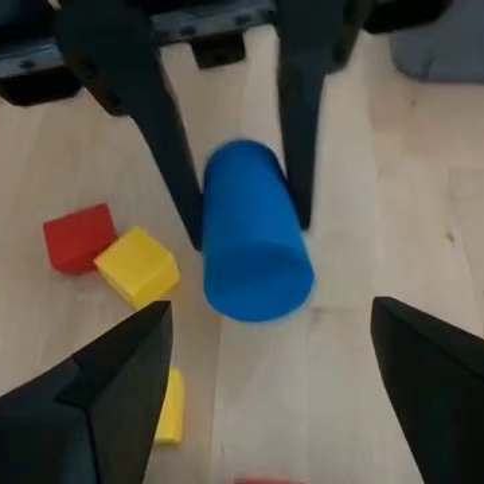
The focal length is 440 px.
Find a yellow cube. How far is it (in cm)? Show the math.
Location: (136, 262)
Edge pixels: (114, 242), (164, 292)
Apparent size = sqrt((164 - 114)**2 + (292 - 242)**2) = 71 px
Actual size ~ 3.7 cm
Depth = focal length * actual size / apparent size = 440 * 3.7 / 71 = 22.9 cm
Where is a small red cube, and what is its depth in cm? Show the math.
Location: (79, 233)
Edge pixels: (48, 252), (115, 230)
Apparent size = sqrt((115 - 48)**2 + (252 - 230)**2) = 71 px
Actual size ~ 3.8 cm
Depth = focal length * actual size / apparent size = 440 * 3.8 / 71 = 23.5 cm
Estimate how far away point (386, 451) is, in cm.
20.4
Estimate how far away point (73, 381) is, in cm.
6.6
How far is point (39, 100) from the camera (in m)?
0.187
